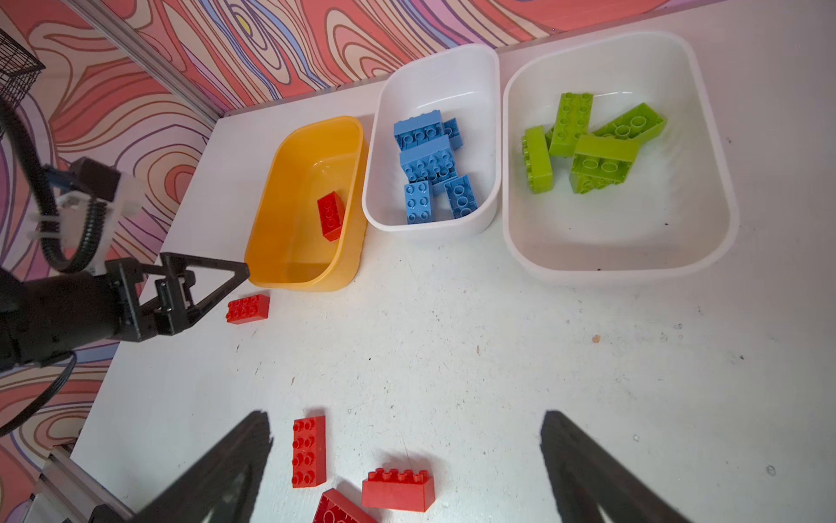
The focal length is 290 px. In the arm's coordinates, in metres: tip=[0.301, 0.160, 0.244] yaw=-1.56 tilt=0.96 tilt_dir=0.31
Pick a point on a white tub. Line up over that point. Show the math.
White tub: pixel (645, 229)
Spot straight below the gripper: (490, 410)
Gap right in the image ≈ 0.169 m
Gap up in the image ≈ 0.150 m
Image right, in the arm's axes = (cos(yaw), sin(yaw)) = (cos(-1.56), sin(-1.56)) = (0.011, -1.000)
Image up, in the arm's axes = (-sin(yaw), cos(yaw)) = (1.000, 0.011)
Move = gap right × image right + gap up × image up = 0.169 × (0.011, -1.000) + 0.150 × (1.000, 0.011) = (0.152, -0.167) m
Goal = tip + move = (0.301, 0.160) + (0.152, -0.167) = (0.453, -0.007) m
Distance to move = √(0.152² + (-0.167)²) = 0.226 m
Lined up before moving (within 0.02 m)? 0.226 ≥ 0.02, so no
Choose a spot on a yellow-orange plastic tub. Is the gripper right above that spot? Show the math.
Yellow-orange plastic tub: pixel (294, 260)
Spot straight below the gripper: (490, 410)
Gap right in the image ≈ -0.272 m
Gap up in the image ≈ 0.200 m
Image right, in the arm's axes = (cos(yaw), sin(yaw)) = (cos(-1.56), sin(-1.56)) = (0.011, -1.000)
Image up, in the arm's axes = (-sin(yaw), cos(yaw)) = (1.000, 0.011)
Move = gap right × image right + gap up × image up = -0.272 × (0.011, -1.000) + 0.200 × (1.000, 0.011) = (0.197, 0.274) m
Goal = tip + move = (0.301, 0.160) + (0.197, 0.274) = (0.498, 0.434) m
Distance to move = √(0.197² + 0.274²) = 0.337 m
Lined up (within 0.02 m)? 0.337 ≥ 0.02, so no
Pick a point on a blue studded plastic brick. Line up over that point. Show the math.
Blue studded plastic brick: pixel (460, 193)
Spot straight below the gripper: (490, 410)
Gap right in the image ≈ -0.005 m
Gap up in the image ≈ 0.231 m
Image right, in the arm's axes = (cos(yaw), sin(yaw)) = (cos(-1.56), sin(-1.56)) = (0.011, -1.000)
Image up, in the arm's axes = (-sin(yaw), cos(yaw)) = (1.000, 0.011)
Move = gap right × image right + gap up × image up = -0.005 × (0.011, -1.000) + 0.231 × (1.000, 0.011) = (0.231, 0.008) m
Goal = tip + move = (0.301, 0.160) + (0.231, 0.008) = (0.532, 0.168) m
Distance to move = √(0.231² + 0.008²) = 0.231 m
Lined up before moving (within 0.02 m)? 0.231 ≥ 0.02, so no
